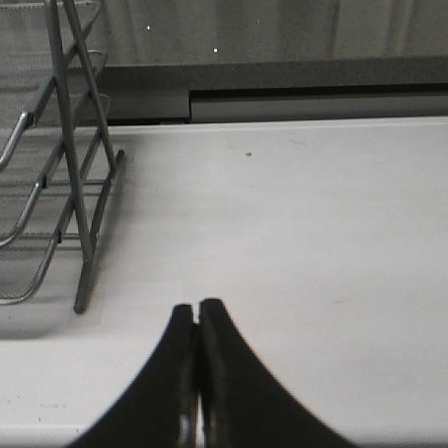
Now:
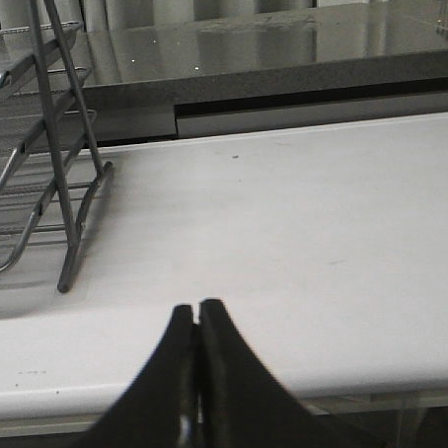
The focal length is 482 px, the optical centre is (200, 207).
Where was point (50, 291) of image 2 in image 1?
[67, 310]
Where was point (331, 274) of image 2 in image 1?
[336, 315]
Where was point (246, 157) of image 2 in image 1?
[259, 154]
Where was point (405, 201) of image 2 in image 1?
[414, 229]
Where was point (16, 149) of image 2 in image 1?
[37, 185]
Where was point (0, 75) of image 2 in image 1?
[23, 114]
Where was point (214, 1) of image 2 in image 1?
out of view
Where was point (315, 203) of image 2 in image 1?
[325, 223]
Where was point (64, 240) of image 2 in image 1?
[79, 249]
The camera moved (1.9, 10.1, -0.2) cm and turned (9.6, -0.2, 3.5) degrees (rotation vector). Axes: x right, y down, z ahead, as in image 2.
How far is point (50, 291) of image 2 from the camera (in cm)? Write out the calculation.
In image 1: (67, 310)
Lens distortion: small
Without the rotation = (67, 310) rotated by (-9.6, 0.2, -3.5) degrees = (71, 407)
Parallax in y = 407 − 291 = 116 px
Pixels from centre = 407 − 207 = 200 px
Depth = (focal length × move down − pixels from centre × move ahead) ÷ parallax = (482 × 10.1 − 200 × (-0.2)) ÷ 116 = (4868.2 − (-40)) ÷ 116 = 4908.2 ÷ 116 = 42.3 cm
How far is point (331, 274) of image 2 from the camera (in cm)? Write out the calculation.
In image 1: (336, 315)
Lens distortion: small
Without the rotation = (336, 315) rotated by (-9.6, 0.2, -3.5) degrees = (354, 395)
Parallax in y = 395 − 274 = 121 px
Pixels from centre = 395 − 207 = 188 px
Depth = (focal length × move down − pixels from centre × move ahead) ÷ parallax = (482 × 10.1 − 188 × (-0.2)) ÷ 121 = (4868.2 − (-37.6)) ÷ 121 = 4905.8 ÷ 121 = 40.5 cm
